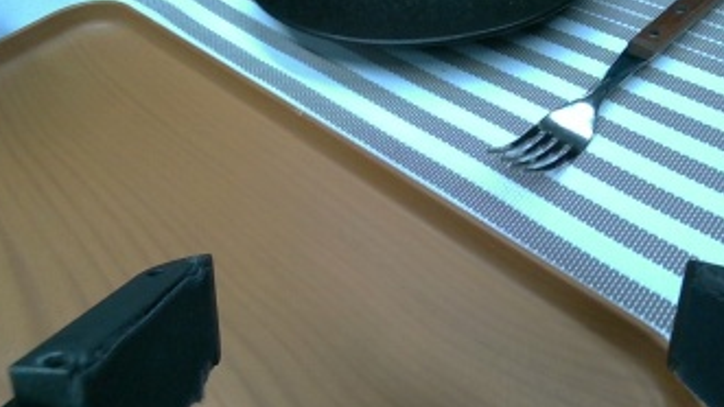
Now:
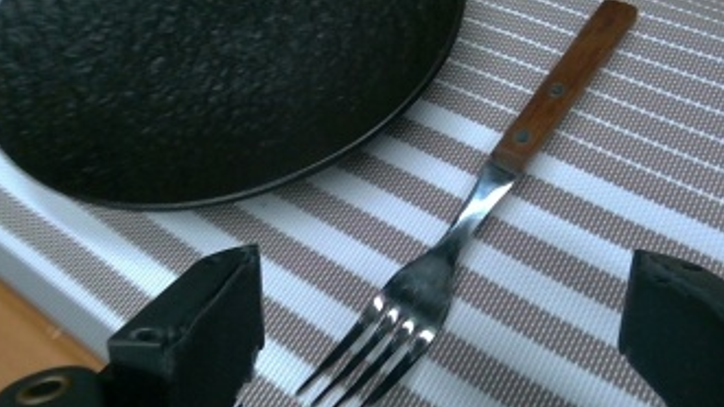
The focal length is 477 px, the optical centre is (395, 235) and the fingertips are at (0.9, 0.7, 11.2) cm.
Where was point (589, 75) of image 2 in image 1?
[706, 7]
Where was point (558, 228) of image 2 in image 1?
[678, 101]
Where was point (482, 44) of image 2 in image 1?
out of view
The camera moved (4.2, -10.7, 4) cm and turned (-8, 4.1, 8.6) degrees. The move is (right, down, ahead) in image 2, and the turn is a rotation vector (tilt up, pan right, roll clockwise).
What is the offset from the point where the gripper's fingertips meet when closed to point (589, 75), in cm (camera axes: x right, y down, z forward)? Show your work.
Same point in image 1: (706, 7)
Lens distortion: small
Corrected for the turn = (706, 7) rotated by (8, -4.1, -8.6) degrees = (640, -114)
Parallax in y = -114 − 75 = -189 px
Pixels from centre = -114 − 235 = -349 px
Depth = (focal length × move down − pixels from centre × move ahead) / parallax = (477 × (-10.7) − (-349) × 4) / (-189) = (-5103.9 − (-1396)) / (-189) = -3707.9 / (-189) = 19.6 cm
Right of the camera = (x − centre x) × depth / focal length = (589 − 395) × 19.6 / 477 = 8.0 cm
Down from the camera = (y − centre y) × depth / focal length = (75 − 235) × 19.6 / 477 = -6.6 cm
Offset = (right, down, depth) − fingertips = (8.0, -6.6, 19.6) − (0.9, 0.7, 11.2) = (7.1, -7.3, 8.4) cm
Would the fingertips close on that exact spot? no
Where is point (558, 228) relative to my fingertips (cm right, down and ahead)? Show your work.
Same point in image 1: (678, 101)
Lens distortion: small
Corrected for the turn = (678, 101) rotated by (8, -4.1, -8.6) degrees = (620, -7)
Parallax in y = -7 − 228 = -235 px
Pixels from centre = -7 − 235 = -242 px
Depth = (focal length × move down − pixels from centre × move ahead) / parallax = (477 × (-10.7) − (-242) × 4) / (-235) = (-5103.9 − (-968)) / (-235) = -4135.9 / (-235) = 17.6 cm
Right of the camera = (x − centre x) × depth / focal length = (558 − 395) × 17.6 / 477 = 6.0 cm
Down from the camera = (y − centre y) × depth / focal length = (228 − 235) × 17.6 / 477 = -0.3 cm
Offset = (right, down, depth) − fingertips = (6.0, -0.3, 17.6) − (0.9, 0.7, 11.2) = (5.1, -1.0, 6.4) cm
Would the fingertips close on that exact spot? no
